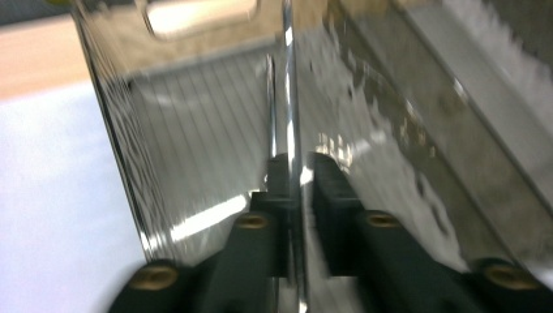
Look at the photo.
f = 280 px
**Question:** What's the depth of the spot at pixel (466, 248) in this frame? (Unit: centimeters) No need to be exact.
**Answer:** 21

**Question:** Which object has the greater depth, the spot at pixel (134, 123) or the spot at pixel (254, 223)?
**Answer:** spot at pixel (134, 123)

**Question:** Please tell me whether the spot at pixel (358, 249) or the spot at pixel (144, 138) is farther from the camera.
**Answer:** spot at pixel (144, 138)

